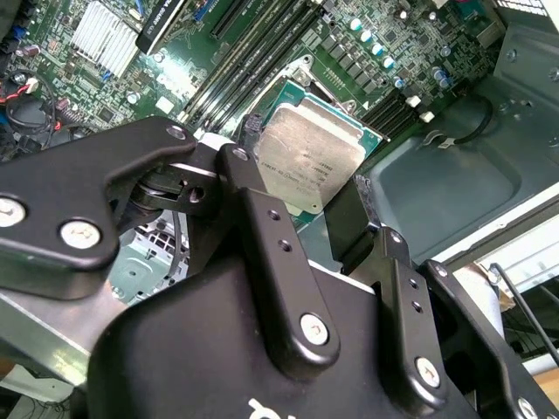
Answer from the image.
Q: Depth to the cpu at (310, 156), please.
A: Approximately 14.2 centimetres.
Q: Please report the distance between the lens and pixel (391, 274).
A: Approximately 9.9 centimetres.
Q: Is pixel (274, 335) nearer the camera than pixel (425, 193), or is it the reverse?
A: Pixel (274, 335).
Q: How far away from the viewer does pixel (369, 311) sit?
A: Approximately 8.9 centimetres.
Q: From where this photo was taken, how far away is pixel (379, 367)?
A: Approximately 7.5 centimetres.
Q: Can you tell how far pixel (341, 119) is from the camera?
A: Approximately 13.5 centimetres.
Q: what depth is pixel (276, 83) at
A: Approximately 29.6 centimetres.
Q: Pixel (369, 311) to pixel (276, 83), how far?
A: Approximately 24.8 centimetres.
